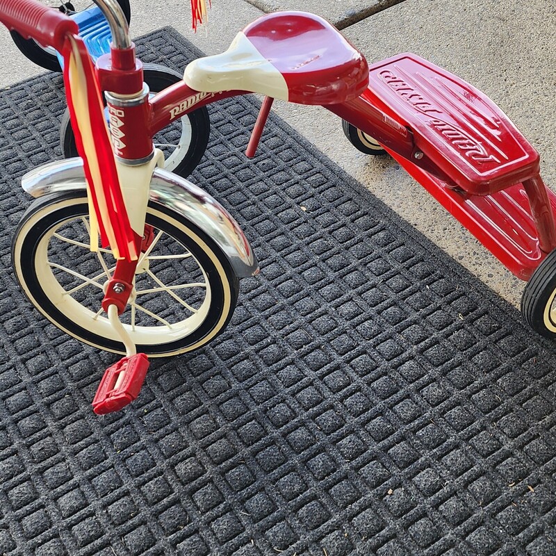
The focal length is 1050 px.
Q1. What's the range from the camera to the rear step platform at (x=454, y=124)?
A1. Around 1.41 meters.

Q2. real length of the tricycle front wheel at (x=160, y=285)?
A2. Estimated 0.30 meters.

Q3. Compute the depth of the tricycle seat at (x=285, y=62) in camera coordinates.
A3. Somewhere near 1.20 meters.

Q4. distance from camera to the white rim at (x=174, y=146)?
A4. Around 1.62 meters.

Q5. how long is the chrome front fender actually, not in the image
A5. About 0.28 meters.

